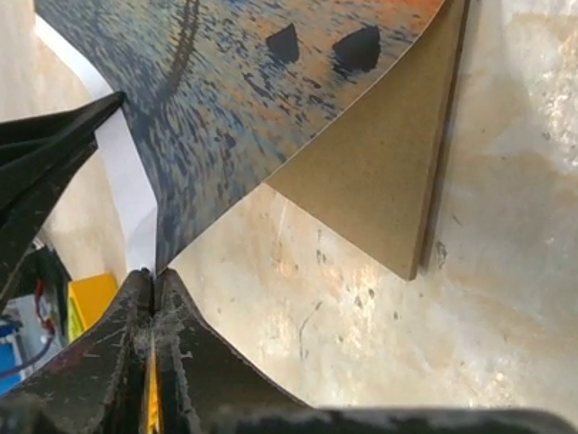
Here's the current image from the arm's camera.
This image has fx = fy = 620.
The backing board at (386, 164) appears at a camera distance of 16 centimeters.
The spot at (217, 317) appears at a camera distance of 28 centimeters.
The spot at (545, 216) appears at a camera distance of 13 centimeters.
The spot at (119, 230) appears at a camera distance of 39 centimeters.
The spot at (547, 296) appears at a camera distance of 14 centimeters.
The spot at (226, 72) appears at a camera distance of 20 centimeters.
